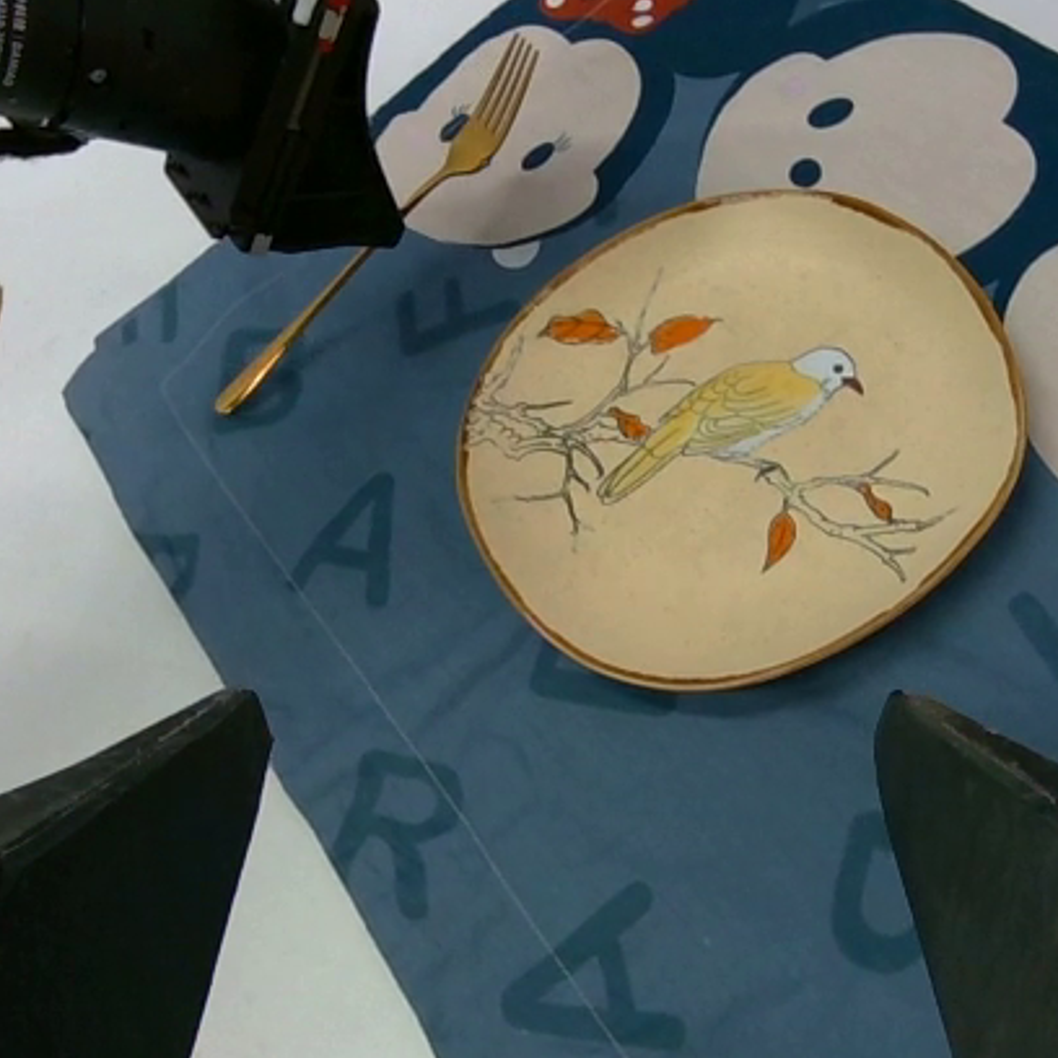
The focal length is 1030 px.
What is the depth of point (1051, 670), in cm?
31.3
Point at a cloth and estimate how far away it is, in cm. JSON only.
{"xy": [634, 906], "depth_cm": 32.8}
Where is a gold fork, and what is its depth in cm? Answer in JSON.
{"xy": [488, 123], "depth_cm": 49.6}
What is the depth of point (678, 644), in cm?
34.6
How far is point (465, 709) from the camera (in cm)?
37.7
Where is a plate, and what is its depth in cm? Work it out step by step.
Pixel: (742, 434)
Edge pixels: (497, 576), (983, 298)
Apparent span = sqrt((983 - 497)^2 + (576 - 298)^2) = 560 px
Physical span: about 19.3 cm
Distance = focal length * physical span / apparent span = 1030 * 19.3 / 560 = 35.5 cm
